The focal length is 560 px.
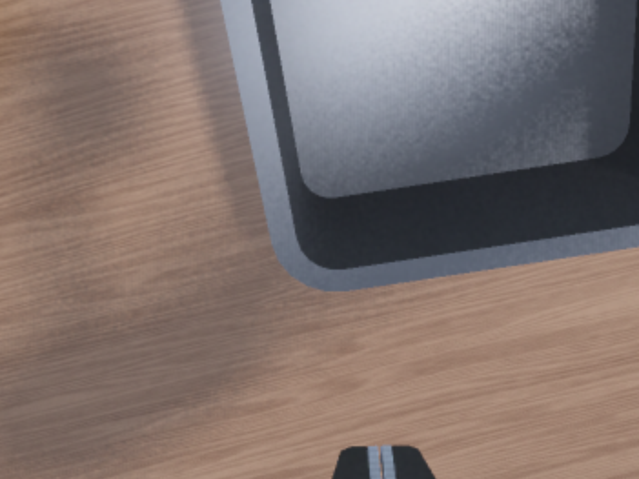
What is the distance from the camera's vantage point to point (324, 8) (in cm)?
21.5

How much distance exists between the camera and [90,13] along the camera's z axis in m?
0.22

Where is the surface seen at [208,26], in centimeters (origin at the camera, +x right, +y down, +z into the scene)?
(-4.3, -8.3, 22.0)

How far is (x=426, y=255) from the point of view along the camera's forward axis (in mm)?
175

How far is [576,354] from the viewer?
28.0 centimetres

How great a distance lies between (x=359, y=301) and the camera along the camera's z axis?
0.876 feet

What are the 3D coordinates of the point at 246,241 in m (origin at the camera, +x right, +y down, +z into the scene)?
(-0.033, 0.001, 0.255)

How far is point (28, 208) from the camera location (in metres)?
0.25

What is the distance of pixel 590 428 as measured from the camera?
0.30m

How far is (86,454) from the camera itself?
0.30m

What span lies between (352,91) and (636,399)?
0.737ft

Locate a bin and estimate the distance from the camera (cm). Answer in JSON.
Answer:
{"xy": [508, 22], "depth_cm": 21.7}
